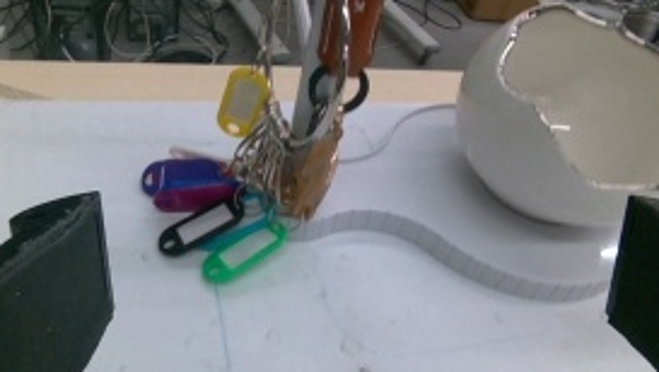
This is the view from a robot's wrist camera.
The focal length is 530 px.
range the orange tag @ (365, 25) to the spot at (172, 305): 15.3 cm
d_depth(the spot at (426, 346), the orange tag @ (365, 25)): 4.5 cm
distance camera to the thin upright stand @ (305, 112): 24.9 cm
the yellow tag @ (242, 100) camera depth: 27.1 cm
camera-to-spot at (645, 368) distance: 27.5 cm
